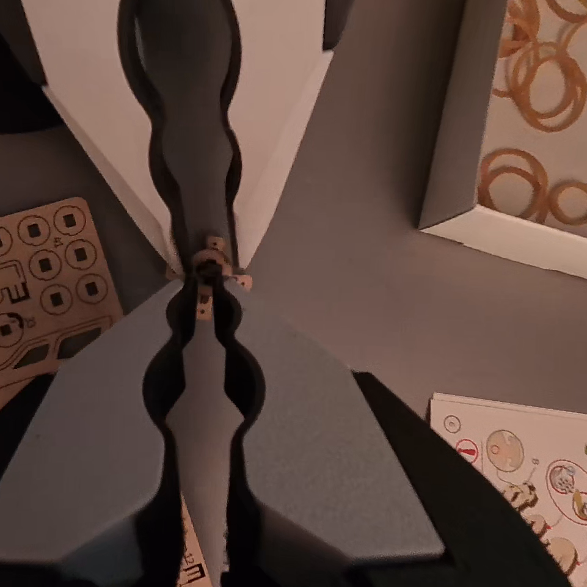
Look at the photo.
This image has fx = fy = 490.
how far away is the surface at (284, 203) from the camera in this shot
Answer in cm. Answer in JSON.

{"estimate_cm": 18.4}

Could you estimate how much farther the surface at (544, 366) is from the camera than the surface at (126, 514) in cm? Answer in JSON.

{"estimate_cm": 14.5}

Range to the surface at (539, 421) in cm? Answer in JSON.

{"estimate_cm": 20.4}

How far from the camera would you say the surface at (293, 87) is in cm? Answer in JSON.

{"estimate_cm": 11.8}

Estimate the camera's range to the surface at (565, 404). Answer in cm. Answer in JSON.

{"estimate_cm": 21.0}

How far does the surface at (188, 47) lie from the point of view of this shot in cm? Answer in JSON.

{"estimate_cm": 17.8}

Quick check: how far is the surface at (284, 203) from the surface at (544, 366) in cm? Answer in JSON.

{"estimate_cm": 11.9}

